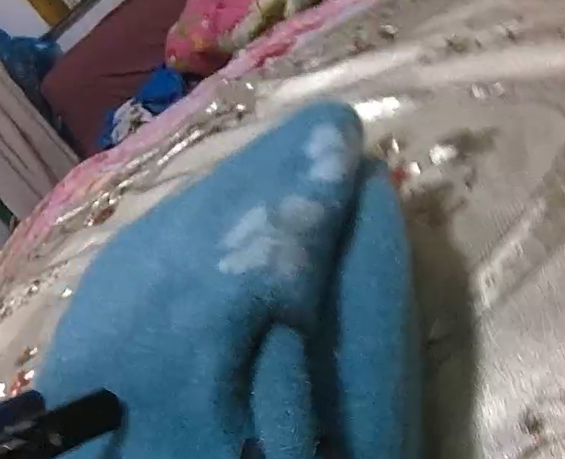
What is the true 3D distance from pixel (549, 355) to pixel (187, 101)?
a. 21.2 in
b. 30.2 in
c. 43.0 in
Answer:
c. 43.0 in
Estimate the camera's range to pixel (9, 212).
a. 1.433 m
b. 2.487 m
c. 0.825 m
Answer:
b. 2.487 m
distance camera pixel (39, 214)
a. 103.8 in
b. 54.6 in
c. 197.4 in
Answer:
b. 54.6 in
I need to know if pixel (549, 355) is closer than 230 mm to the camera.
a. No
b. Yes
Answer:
b. Yes
